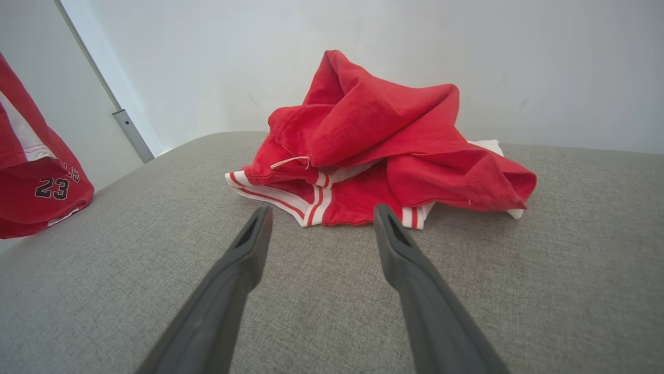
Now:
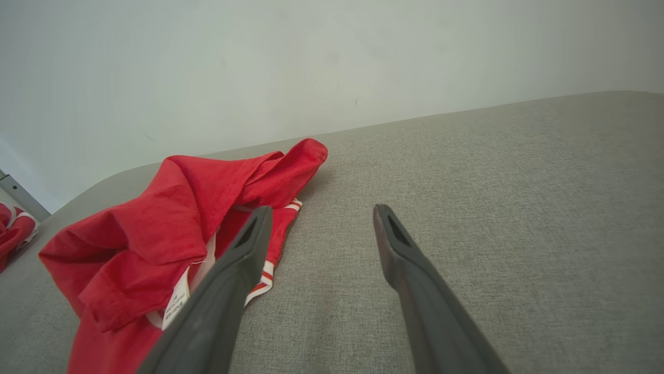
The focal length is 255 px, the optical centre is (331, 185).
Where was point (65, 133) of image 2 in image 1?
[177, 81]
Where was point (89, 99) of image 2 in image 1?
[205, 50]
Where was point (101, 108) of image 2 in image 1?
[214, 62]
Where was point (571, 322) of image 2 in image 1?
out of view
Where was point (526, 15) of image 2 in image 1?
out of view
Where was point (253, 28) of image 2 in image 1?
out of view
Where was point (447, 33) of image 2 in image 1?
out of view
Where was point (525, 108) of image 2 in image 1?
out of view
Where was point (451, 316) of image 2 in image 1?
on the gripper
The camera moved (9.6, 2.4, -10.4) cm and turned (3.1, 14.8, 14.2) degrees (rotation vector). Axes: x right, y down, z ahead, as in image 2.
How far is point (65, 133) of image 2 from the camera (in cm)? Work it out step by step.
In image 1: (177, 81)
Lens distortion: too large to triangulate
Estimated depth ≈ 70.9 cm
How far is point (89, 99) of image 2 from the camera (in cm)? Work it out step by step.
In image 1: (205, 50)
Lens distortion: too large to triangulate
Estimated depth ≈ 63.2 cm
